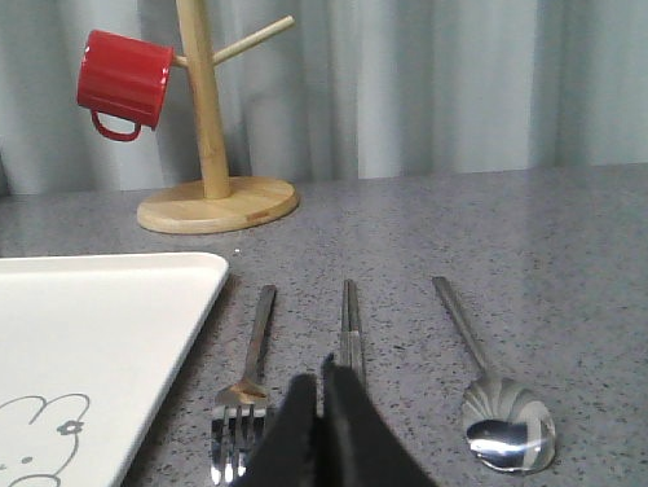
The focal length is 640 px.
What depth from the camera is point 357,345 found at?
0.342 metres

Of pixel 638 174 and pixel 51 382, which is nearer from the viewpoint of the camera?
pixel 51 382

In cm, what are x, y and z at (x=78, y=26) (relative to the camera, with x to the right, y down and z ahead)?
(-25.1, -22.1, 65.0)

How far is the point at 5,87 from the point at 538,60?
0.543 meters

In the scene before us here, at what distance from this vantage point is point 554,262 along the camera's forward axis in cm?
43.6

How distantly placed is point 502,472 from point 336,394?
0.176m

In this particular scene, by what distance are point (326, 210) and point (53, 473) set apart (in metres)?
0.356

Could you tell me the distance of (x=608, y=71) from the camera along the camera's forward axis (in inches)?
25.18

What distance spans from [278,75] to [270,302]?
0.318 metres

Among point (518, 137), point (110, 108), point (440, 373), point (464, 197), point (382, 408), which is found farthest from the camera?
point (518, 137)

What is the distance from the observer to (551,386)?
0.302 meters

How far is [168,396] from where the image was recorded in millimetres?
312

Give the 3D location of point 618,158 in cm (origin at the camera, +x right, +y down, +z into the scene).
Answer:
(30.3, -8.7, 66.5)

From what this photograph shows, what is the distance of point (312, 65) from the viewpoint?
2.135ft

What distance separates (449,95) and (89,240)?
379mm

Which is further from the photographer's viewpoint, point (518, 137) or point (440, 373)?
point (518, 137)

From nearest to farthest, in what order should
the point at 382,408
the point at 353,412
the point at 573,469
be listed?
1. the point at 353,412
2. the point at 573,469
3. the point at 382,408

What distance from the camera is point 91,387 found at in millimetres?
320

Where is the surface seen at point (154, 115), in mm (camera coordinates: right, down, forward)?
(-141, -106, 529)

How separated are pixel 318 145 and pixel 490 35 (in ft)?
0.663

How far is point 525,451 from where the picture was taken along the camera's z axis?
25.3cm

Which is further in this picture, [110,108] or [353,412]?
[110,108]

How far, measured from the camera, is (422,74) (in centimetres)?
64.9
